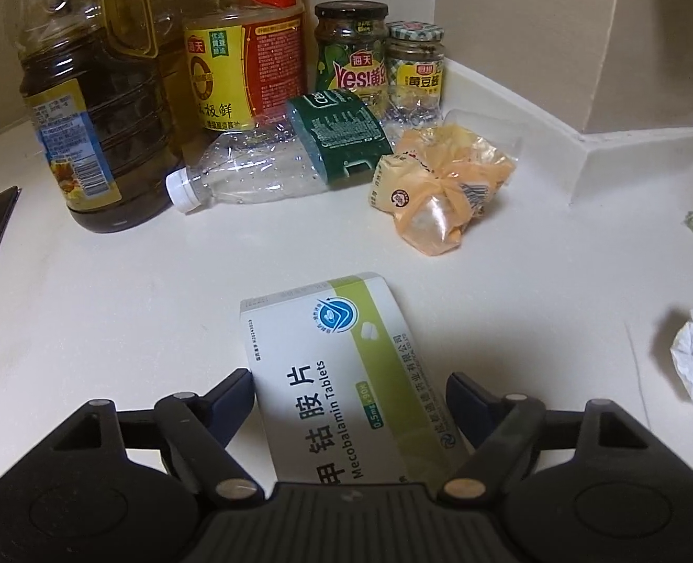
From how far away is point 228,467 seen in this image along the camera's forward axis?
0.066 metres

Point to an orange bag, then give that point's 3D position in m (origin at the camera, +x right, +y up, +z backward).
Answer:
(440, 198), at (0.056, 0.050, -0.227)

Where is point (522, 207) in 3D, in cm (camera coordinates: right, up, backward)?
(13.7, 5.8, -27.9)

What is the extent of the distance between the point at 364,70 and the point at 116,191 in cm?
22.9

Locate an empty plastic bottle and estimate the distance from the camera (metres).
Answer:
(257, 171), 0.275 metres

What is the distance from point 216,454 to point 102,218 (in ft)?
0.836

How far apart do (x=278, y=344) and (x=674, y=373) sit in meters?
0.237

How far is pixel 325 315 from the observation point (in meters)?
0.166

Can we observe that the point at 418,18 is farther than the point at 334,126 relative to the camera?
Yes

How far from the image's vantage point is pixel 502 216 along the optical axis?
0.894ft

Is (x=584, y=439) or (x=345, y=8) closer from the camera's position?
(x=584, y=439)

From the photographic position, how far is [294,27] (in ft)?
0.908

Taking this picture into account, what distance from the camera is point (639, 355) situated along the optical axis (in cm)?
18.6

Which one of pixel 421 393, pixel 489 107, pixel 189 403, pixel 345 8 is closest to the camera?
pixel 189 403

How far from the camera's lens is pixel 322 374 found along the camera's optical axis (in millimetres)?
150

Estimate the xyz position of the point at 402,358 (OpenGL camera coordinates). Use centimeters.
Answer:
(2.3, -3.1, -15.4)

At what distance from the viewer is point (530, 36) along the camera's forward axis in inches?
10.18

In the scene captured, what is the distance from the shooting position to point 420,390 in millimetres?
143

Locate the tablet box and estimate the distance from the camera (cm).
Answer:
[341,370], 15.1 cm

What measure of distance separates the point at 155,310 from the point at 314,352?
0.120 meters
